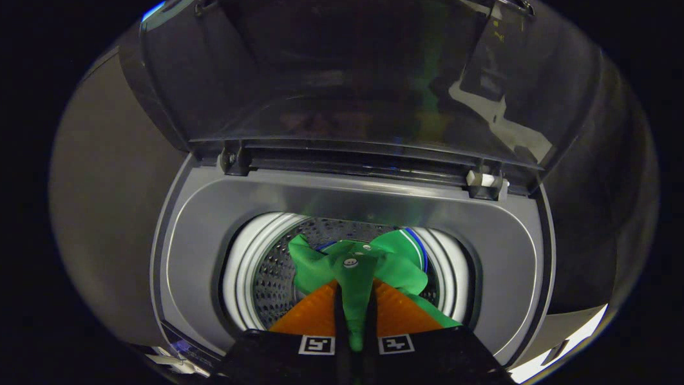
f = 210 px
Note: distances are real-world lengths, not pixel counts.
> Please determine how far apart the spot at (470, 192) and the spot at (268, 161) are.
17.5 centimeters
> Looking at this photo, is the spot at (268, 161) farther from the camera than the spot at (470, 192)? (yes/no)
Yes
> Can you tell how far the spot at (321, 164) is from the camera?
17.1 centimeters
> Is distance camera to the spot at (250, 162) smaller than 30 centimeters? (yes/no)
Yes
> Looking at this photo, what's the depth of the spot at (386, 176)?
16.3 centimeters
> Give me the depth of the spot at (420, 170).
16.3 centimeters
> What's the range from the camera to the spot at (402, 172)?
16.4 centimeters
